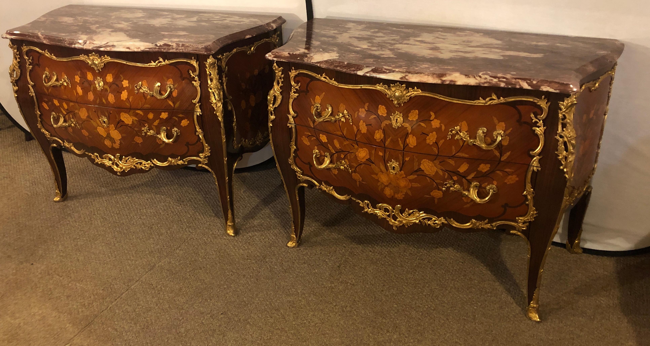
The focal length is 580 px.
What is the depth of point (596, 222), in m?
2.75
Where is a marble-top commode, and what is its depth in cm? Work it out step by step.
Position in the image: (451, 54)
Edges: (272, 52), (612, 62)
Size in pixels = sqrt((612 - 272)^2 + (62 - 52)^2) = 340 px
Real size: about 128.1 cm
Distance = focal length * real size / size in pixels = 580 * 128.1 / 340 = 218.5 cm
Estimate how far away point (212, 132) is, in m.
2.63
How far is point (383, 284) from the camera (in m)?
2.65
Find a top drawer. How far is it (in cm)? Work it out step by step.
Position in the image: (420, 118)
Edges: (291, 101), (541, 136)
Size in pixels = sqrt((541 - 291)^2 + (136 - 101)^2) = 252 px
Real size: about 91.6 cm
Distance = focal length * real size / size in pixels = 580 * 91.6 / 252 = 210.8 cm
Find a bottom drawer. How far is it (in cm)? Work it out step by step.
Position in the image: (413, 176)
Edges: (296, 155), (526, 199)
Size in pixels = sqrt((526 - 296)^2 + (199 - 155)^2) = 234 px
Real size: about 90.6 cm
Distance = focal length * real size / size in pixels = 580 * 90.6 / 234 = 224.6 cm
